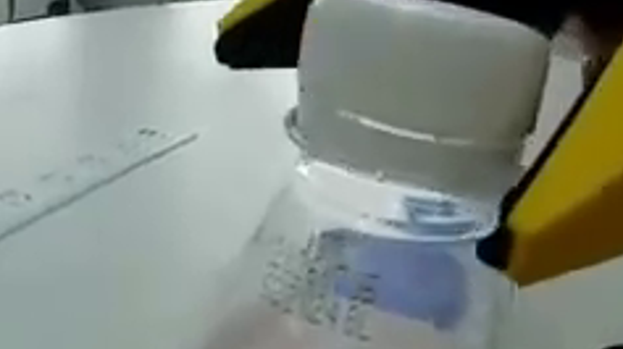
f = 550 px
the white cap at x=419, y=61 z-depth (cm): 5.9
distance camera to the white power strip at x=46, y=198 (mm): 351
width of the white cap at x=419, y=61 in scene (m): 0.021
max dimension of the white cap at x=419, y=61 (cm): 3.0
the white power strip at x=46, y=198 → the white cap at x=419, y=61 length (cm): 35.6
